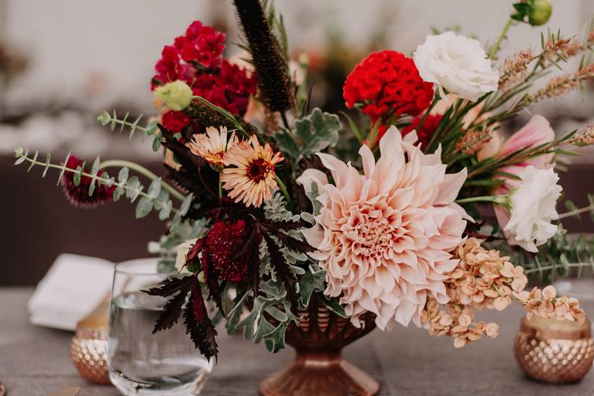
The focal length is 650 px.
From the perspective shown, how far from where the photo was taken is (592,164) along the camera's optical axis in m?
1.86

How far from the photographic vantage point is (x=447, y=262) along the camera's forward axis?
23.3 inches

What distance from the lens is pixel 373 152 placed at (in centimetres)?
67

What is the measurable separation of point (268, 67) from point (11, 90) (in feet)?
14.5

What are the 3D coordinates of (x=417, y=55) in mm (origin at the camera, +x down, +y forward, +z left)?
(-135, 613, -113)

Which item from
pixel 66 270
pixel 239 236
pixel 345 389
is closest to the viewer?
pixel 239 236

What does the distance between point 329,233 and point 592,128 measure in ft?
0.94

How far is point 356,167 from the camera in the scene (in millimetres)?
731

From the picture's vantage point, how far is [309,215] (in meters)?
0.61

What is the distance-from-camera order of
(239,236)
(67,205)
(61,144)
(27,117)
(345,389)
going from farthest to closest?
1. (27,117)
2. (61,144)
3. (67,205)
4. (345,389)
5. (239,236)

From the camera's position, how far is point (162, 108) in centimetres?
70

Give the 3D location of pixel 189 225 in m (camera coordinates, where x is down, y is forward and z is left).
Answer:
(0.03, 0.74, 0.12)

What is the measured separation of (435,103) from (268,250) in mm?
232

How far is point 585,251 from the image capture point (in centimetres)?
77

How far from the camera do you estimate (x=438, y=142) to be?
69 centimetres

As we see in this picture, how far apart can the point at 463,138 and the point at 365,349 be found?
1.30 feet

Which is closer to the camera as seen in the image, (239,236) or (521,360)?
(239,236)

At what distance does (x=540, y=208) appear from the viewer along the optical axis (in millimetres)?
618

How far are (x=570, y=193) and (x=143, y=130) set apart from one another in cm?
150

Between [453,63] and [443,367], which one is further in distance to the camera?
[443,367]

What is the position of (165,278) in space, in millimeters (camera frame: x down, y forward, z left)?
(84, 684, 137)

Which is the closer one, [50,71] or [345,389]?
[345,389]

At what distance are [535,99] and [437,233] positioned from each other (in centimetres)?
21
